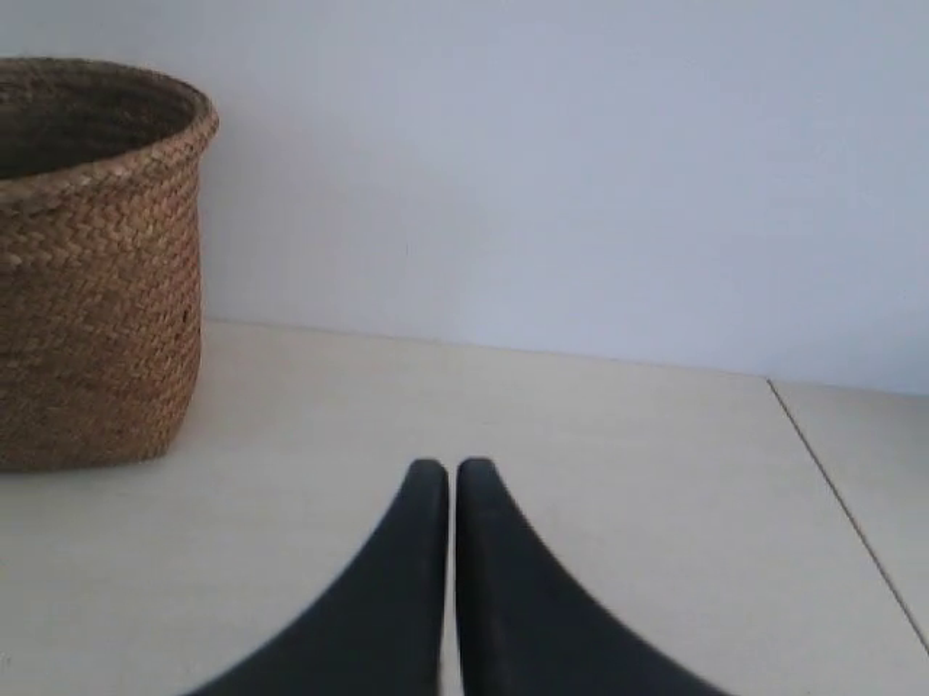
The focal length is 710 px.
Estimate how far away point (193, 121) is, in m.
0.46
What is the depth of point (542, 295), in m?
0.67
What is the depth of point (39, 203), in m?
0.38
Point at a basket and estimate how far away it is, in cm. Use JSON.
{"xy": [87, 290], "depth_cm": 43.2}
